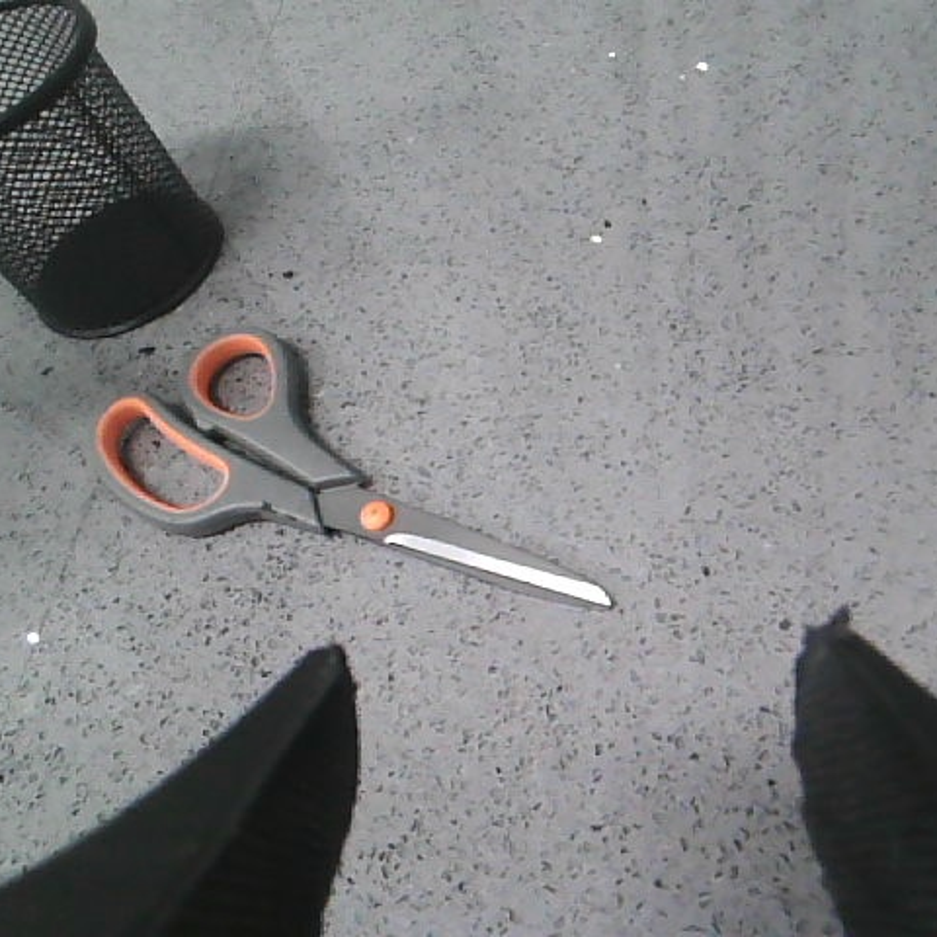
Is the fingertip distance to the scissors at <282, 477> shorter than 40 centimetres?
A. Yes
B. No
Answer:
A
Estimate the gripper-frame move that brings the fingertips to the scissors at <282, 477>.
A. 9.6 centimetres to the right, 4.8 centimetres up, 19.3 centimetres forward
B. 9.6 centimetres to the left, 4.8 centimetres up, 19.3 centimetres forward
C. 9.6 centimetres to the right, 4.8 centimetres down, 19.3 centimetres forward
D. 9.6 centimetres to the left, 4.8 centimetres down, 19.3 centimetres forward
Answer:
D
